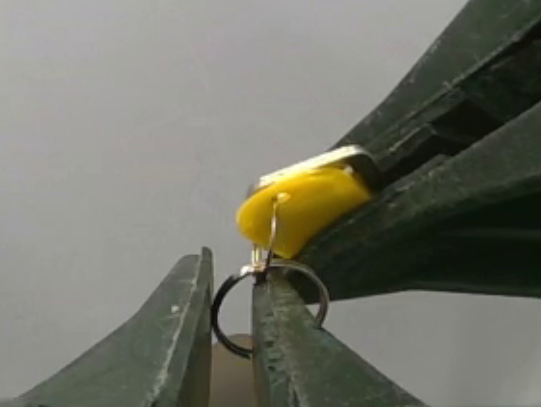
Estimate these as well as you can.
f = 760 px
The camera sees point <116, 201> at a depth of 65.8 centimeters.
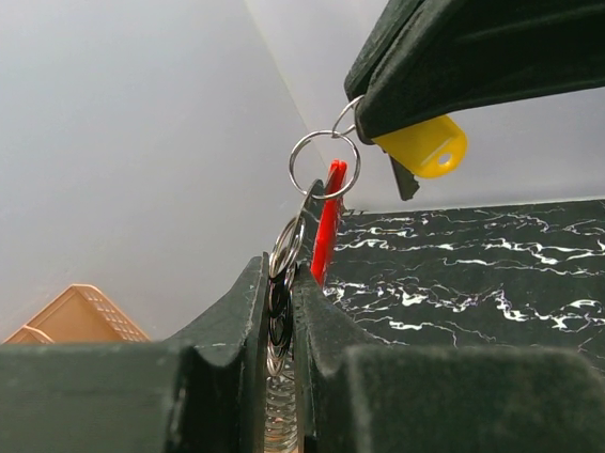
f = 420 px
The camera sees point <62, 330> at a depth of 57.1 centimeters.
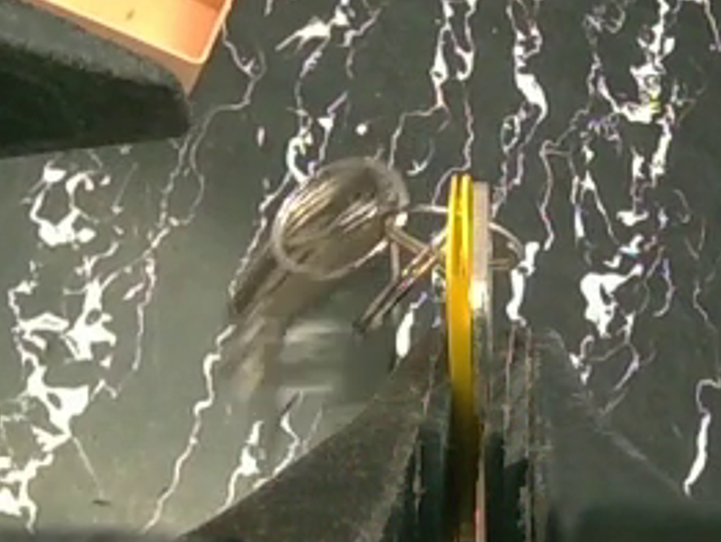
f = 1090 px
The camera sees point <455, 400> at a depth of 12.0 centimeters.
